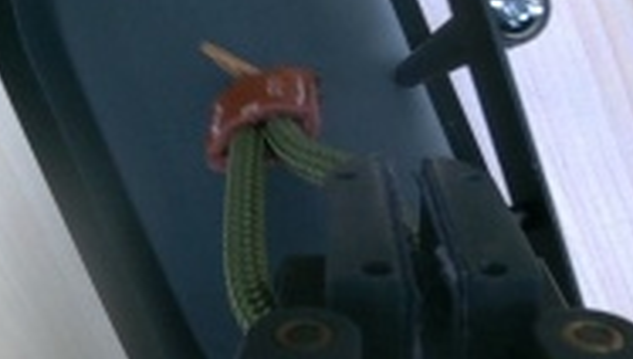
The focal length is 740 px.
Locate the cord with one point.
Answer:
[252, 225]

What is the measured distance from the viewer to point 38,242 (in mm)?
312

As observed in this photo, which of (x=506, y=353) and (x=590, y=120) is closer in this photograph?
(x=506, y=353)

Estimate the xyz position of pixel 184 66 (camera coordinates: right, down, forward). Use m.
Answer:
(-0.053, -0.046, 0.300)

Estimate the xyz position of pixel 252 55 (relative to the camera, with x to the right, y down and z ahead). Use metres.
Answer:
(-0.026, -0.050, 0.298)

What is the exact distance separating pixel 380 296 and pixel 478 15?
54 mm

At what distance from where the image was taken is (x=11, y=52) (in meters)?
0.293

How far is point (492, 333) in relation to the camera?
0.077 m

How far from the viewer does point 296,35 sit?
0.974ft

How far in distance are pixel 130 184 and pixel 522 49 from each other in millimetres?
170

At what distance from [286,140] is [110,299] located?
0.578 feet

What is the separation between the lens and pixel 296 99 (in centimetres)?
16.5

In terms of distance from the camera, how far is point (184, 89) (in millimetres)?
301

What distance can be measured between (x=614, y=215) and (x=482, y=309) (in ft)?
0.823

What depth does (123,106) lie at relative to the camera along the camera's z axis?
0.303 meters

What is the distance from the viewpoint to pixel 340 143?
301 mm
